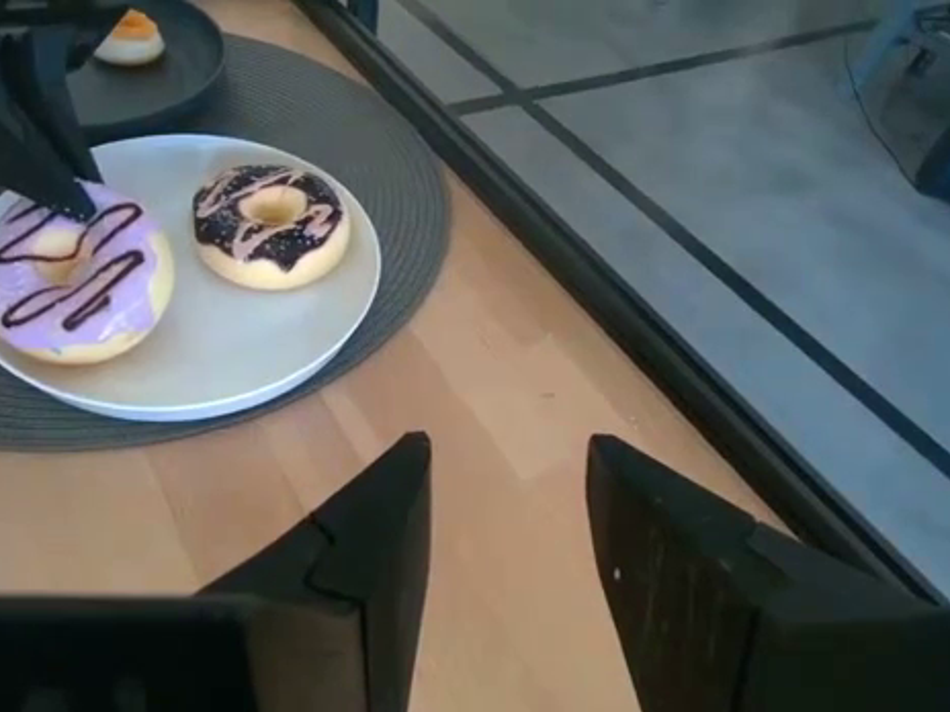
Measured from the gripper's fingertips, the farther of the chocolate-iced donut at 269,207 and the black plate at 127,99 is the black plate.
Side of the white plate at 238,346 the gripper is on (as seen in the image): right
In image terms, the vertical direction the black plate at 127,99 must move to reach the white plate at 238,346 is down.
